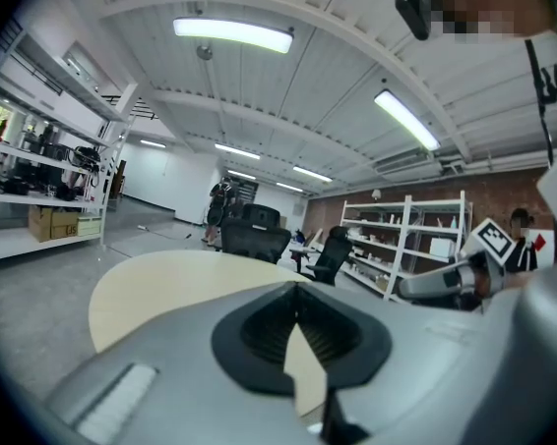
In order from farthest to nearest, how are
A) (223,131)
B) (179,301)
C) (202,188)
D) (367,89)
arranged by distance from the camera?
(202,188)
(223,131)
(367,89)
(179,301)

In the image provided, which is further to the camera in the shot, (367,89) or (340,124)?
(340,124)

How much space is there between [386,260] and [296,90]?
348.5 cm

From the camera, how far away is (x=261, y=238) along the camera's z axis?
38.44 inches

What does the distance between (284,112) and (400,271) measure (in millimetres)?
3267

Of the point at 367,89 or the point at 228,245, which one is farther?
the point at 367,89

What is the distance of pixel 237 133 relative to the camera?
3.08 m

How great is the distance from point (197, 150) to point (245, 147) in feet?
4.84

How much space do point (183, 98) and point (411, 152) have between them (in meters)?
3.92

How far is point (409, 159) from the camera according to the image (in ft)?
5.88

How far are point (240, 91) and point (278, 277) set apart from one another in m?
2.52

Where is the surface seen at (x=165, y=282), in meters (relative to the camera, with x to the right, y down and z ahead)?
(-0.402, 0.217, 0.454)

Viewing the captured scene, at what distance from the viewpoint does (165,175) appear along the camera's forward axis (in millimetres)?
3878

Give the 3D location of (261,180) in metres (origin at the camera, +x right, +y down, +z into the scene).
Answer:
(-0.569, -1.362, 4.671)

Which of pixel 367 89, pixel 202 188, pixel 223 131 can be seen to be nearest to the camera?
pixel 367 89

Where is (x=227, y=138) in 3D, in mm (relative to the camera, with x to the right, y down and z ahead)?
(-1344, -2152, 3415)

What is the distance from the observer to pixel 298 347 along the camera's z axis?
324 millimetres

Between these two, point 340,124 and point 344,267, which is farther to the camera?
point 344,267

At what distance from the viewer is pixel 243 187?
15.738ft

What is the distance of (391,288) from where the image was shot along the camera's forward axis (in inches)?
76.29

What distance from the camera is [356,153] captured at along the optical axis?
2.58 metres

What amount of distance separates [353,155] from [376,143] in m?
0.54

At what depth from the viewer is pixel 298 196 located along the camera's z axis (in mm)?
5051
